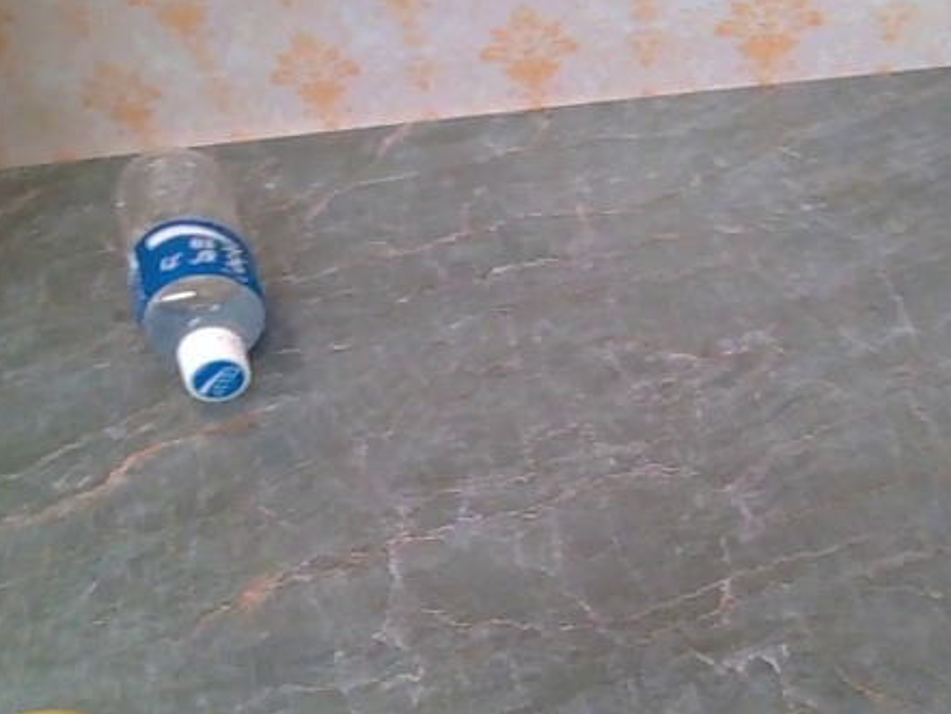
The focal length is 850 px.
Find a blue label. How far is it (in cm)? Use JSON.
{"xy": [188, 246], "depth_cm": 41.2}
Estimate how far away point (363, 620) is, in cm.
34.5
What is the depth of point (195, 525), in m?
0.389
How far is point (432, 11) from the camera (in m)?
0.507
